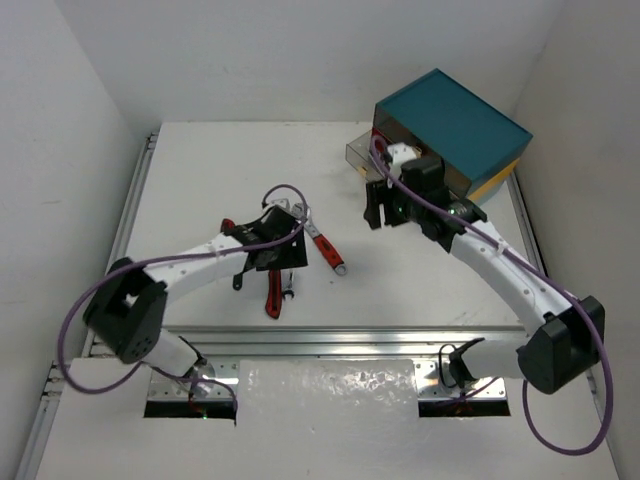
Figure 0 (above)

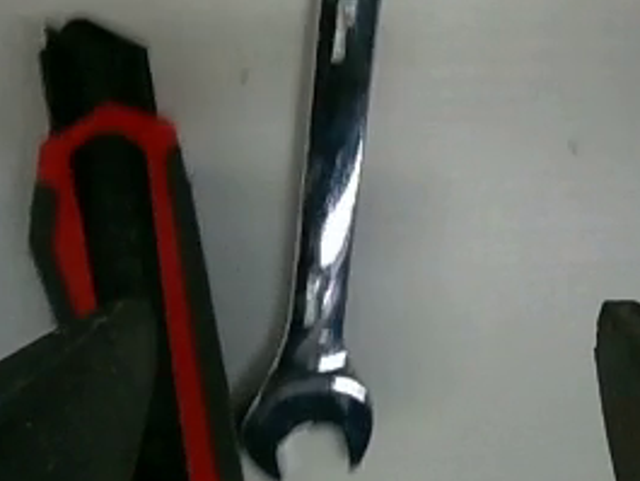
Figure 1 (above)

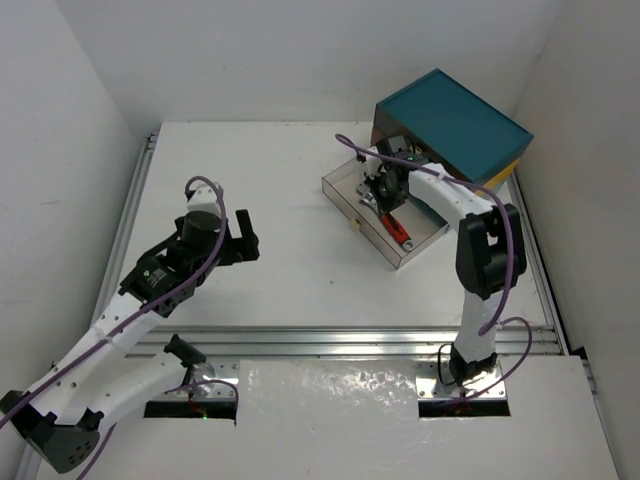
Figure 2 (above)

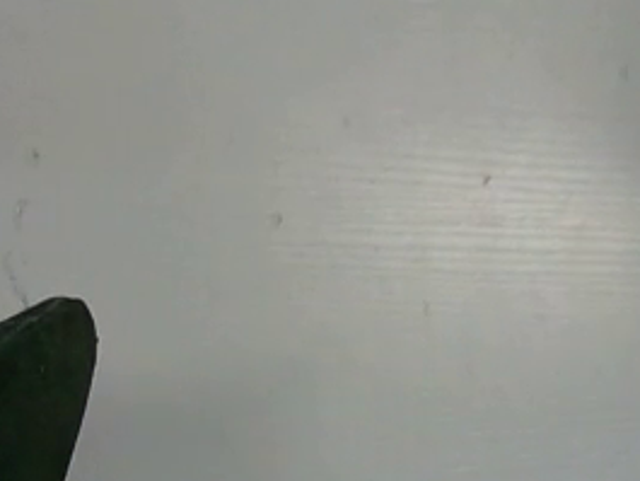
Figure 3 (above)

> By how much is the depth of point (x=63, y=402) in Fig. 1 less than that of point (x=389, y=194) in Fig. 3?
253mm
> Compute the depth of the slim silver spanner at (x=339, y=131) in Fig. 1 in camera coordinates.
196mm
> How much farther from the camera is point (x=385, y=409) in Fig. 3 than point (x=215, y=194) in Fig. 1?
164mm
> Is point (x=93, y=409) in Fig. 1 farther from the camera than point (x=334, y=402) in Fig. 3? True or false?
False
